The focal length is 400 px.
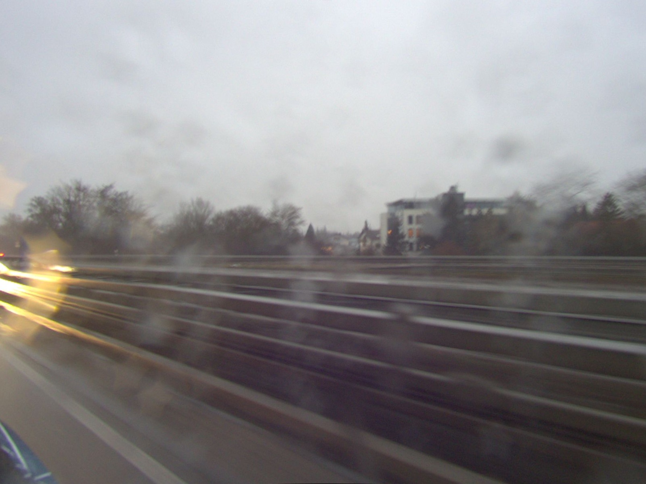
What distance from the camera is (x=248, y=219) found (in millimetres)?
74247

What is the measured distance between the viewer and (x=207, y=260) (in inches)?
1212

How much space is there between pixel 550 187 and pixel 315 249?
28.5 meters

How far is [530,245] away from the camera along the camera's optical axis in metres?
37.4

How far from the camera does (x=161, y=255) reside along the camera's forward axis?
4324 centimetres

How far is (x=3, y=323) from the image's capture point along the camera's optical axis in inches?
334

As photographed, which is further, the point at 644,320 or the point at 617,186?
the point at 617,186

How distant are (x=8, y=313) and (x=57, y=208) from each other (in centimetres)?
6091

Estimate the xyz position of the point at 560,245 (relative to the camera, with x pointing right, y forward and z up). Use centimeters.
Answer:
(1827, 3068, -28)

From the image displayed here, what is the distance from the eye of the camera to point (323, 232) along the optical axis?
5603 centimetres

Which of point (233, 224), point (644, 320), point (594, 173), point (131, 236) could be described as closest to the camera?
point (644, 320)

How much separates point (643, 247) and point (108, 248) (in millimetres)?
56561

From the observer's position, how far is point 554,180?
3477 centimetres

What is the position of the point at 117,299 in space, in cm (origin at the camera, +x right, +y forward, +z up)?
(-523, 1035, -143)

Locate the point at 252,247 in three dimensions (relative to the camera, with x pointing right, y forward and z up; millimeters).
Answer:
(-12222, 70484, -999)

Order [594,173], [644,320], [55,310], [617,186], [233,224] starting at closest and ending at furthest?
[644,320] → [55,310] → [594,173] → [617,186] → [233,224]

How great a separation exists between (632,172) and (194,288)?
4109 cm

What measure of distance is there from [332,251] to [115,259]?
25.1 metres

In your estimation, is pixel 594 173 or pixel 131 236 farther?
pixel 131 236

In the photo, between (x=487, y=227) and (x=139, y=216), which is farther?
(x=487, y=227)

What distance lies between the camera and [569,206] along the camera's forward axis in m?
32.3

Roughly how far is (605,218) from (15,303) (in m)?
41.3

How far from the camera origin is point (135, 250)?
46.3 metres
